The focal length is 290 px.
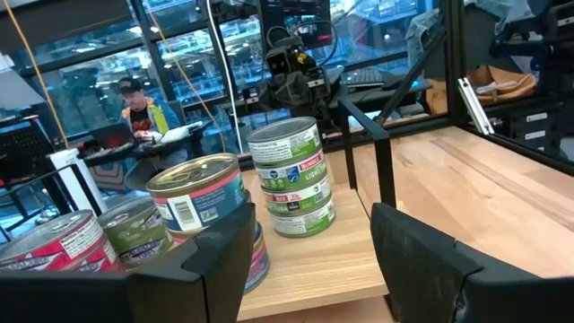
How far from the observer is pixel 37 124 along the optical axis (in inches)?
75.97

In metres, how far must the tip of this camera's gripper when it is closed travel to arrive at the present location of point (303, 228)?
0.240

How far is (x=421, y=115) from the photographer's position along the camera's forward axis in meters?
0.835

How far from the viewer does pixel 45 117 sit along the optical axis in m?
2.028

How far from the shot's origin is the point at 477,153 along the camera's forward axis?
0.544m

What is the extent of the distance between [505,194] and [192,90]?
3101 millimetres

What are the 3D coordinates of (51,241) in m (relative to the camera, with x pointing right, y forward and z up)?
(-0.226, 0.273, -0.074)

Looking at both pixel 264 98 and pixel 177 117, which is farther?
pixel 177 117

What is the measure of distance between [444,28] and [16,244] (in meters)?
0.817

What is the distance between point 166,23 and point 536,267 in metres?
3.346

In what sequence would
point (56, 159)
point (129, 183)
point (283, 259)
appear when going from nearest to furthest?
point (283, 259) < point (56, 159) < point (129, 183)

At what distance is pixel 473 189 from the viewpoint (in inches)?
17.04

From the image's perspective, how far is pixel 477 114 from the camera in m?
0.644

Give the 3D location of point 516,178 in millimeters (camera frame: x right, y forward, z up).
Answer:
(341, 433, -21)

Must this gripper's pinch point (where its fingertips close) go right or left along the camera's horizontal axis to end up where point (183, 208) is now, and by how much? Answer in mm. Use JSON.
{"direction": "left", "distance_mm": 99}

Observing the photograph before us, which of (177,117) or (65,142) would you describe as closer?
(65,142)

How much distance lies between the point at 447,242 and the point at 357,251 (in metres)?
0.246

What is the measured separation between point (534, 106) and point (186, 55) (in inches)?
118.09

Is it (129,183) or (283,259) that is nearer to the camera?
(283,259)

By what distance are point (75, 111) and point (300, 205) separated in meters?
3.631

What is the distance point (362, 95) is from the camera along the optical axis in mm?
1070

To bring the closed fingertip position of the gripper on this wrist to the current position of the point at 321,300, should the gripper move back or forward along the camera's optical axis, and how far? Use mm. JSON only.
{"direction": "forward", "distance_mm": 149}

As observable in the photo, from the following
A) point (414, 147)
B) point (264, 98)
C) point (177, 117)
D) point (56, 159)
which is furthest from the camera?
point (177, 117)

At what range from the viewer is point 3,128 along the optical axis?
6.402 ft

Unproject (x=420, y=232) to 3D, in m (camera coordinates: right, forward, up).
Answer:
(0.034, 0.075, -0.018)

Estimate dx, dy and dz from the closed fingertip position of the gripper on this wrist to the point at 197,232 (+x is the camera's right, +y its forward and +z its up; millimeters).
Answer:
(-89, 138, -39)

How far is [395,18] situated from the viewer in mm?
2962
